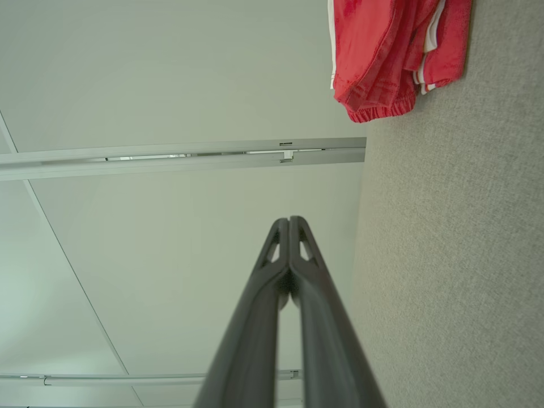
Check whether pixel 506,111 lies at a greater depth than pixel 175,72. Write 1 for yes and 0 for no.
0

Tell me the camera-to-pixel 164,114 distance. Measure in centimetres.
Around 57.2 centimeters

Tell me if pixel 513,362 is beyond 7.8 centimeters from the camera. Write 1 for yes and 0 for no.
1

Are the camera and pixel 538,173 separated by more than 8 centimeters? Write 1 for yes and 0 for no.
1

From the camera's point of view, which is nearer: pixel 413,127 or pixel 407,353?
Pixel 413,127

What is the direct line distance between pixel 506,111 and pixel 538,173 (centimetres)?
Around 3.3 centimeters

